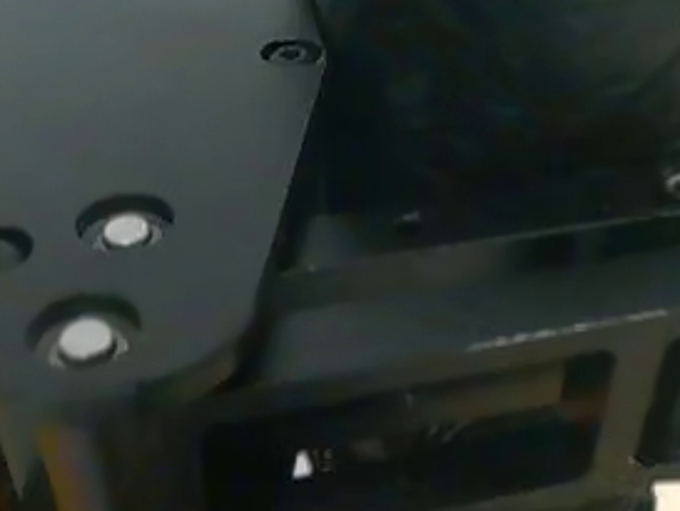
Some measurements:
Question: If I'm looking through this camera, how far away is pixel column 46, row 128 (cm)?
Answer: 7.8 centimeters.

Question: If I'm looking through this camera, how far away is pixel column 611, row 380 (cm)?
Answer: 7.8 centimeters.

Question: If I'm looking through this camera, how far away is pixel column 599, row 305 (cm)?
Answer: 7.6 centimeters.

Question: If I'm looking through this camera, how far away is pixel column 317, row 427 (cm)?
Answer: 8.0 centimeters.

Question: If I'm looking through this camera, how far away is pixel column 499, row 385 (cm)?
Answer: 8.0 centimeters.

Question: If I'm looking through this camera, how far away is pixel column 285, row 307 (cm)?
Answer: 7.6 centimeters.

